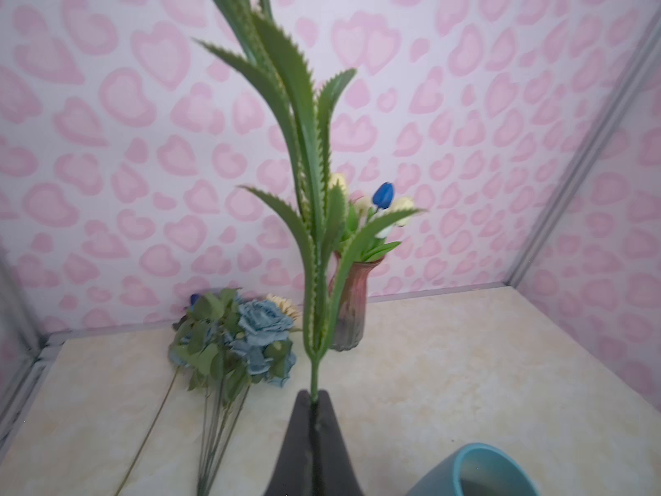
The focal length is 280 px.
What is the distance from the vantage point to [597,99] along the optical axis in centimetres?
65.1

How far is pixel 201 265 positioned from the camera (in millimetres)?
545

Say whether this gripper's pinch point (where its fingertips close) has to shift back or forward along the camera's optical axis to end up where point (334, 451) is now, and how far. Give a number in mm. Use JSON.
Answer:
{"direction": "back", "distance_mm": 27}

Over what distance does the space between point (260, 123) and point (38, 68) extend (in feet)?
0.941

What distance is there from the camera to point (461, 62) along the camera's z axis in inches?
20.36

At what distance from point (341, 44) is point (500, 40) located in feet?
0.989

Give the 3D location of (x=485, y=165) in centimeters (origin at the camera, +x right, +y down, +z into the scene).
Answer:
(34.5, -17.3, 65.2)

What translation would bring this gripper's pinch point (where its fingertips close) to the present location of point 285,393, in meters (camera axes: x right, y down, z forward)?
(-0.074, 0.189, 0.391)

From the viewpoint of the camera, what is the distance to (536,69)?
22.43 inches

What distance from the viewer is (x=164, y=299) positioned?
0.554m

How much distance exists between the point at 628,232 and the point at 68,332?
1212mm

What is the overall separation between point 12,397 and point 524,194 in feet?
3.707

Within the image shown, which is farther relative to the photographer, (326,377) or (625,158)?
(625,158)

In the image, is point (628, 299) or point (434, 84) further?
point (628, 299)

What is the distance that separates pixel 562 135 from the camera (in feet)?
2.207

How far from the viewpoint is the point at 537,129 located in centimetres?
64.5

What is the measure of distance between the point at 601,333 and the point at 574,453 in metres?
0.362

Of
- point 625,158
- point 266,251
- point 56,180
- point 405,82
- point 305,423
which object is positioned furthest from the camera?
point 625,158

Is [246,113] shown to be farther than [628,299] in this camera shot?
No

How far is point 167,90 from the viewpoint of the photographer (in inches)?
15.25

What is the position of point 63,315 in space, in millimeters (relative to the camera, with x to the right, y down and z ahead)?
(-522, 123, 502)

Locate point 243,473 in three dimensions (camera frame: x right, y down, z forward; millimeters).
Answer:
(-124, 297, 381)

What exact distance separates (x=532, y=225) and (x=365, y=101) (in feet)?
2.010

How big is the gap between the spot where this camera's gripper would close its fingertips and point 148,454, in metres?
0.442

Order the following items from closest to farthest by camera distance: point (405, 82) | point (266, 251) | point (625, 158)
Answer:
point (405, 82) < point (266, 251) < point (625, 158)

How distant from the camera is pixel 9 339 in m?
0.452

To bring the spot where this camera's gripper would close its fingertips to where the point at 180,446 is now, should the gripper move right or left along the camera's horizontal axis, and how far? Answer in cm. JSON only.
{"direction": "left", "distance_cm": 21.4}
